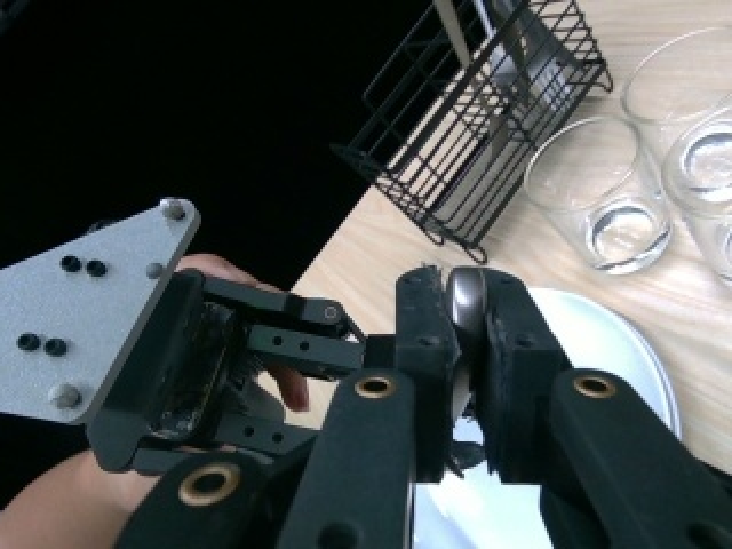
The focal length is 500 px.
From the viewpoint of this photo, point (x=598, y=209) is 26.9 centimetres away.
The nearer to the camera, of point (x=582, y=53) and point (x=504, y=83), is point (x=504, y=83).
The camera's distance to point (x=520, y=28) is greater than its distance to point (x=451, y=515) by 9.2 centimetres.
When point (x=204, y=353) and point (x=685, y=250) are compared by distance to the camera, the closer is point (x=204, y=353).
